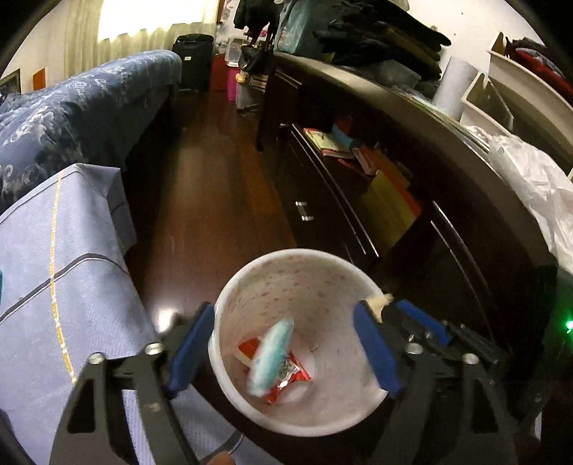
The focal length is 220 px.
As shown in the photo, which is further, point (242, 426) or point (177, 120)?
point (177, 120)

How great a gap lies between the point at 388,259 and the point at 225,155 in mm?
1085

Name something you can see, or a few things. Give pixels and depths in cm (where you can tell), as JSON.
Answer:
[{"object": "bin", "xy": [297, 419]}, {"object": "red wrapper", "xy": [287, 376], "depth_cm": 36.2}, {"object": "dark cabinet", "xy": [412, 200], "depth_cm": 36.5}, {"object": "blue-covered table", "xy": [54, 286]}, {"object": "pale blue packet", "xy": [270, 356]}]

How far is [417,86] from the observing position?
1.288 feet

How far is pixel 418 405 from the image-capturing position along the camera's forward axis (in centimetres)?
4.3

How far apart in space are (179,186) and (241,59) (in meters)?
1.13

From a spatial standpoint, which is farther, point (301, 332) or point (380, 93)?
point (301, 332)

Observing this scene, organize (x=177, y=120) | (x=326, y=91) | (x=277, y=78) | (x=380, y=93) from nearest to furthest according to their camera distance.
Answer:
1. (x=380, y=93)
2. (x=326, y=91)
3. (x=277, y=78)
4. (x=177, y=120)

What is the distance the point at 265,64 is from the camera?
3.536 feet

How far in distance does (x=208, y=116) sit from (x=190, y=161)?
752mm

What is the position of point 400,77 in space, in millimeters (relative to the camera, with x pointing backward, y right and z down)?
(-369, 298, -425)

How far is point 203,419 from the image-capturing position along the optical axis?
0.09 m

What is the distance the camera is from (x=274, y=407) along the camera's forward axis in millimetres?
312

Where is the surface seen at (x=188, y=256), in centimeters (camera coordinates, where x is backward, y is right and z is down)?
(-72.2, -33.0, 3.7)

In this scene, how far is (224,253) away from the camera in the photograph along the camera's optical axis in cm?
76.1

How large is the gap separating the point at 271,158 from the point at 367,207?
25.67 inches

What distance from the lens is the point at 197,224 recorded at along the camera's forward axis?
32.12 inches

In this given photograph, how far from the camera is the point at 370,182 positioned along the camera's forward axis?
1.857 feet
